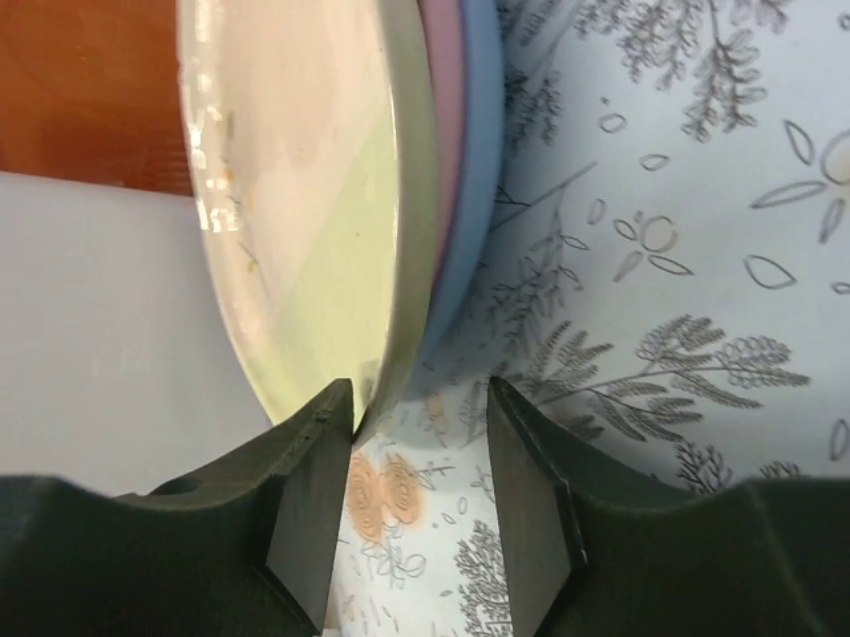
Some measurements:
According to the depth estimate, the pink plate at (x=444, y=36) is 4.1 inches from the camera.
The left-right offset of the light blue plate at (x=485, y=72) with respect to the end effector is 0.6 inches right.
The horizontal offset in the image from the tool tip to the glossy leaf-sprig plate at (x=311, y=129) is 1.3 inches left.
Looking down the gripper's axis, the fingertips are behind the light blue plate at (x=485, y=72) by 1.3 inches.
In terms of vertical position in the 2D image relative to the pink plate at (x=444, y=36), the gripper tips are further down.
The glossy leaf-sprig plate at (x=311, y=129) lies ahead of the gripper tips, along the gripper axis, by 2.4 inches.
